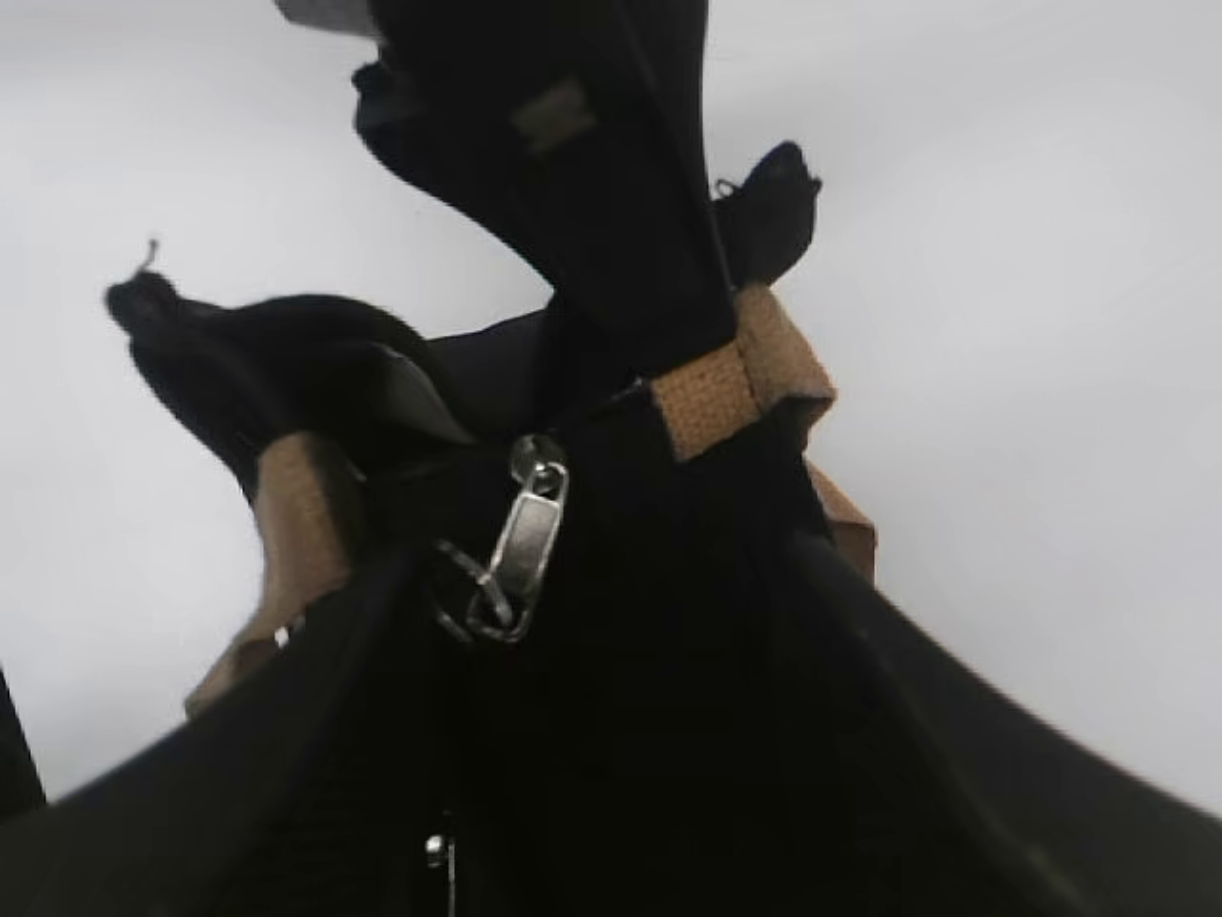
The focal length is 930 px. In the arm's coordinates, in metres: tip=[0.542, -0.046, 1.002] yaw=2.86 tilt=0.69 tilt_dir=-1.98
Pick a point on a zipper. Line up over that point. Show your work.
Zipper: pixel (526, 535)
Going straight down, the gripper lands at: (585, 629)
Error right in the picture: about -0.010 m
Error up in the picture: about 0.015 m
Picture right, in the arm's axes = (cos(yaw), sin(yaw)) = (cos(2.86), sin(2.86)) = (-0.961, 0.278)
Picture up, in the arm's axes = (-sin(yaw), cos(yaw)) = (-0.278, -0.961)
Move = error right * picture right + error up * picture up = -0.010 * (-0.961, 0.278) + 0.015 * (-0.278, -0.961) = (0.005, -0.017) m
Target = tip + move = (0.542, -0.046) + (0.005, -0.017) = (0.547, -0.063) m
Distance to move = sqrt(0.005^2 + (-0.017)^2) = 0.018 m
Lined up before moving (within 0.02 m)? 0.018 < 0.02, so yes
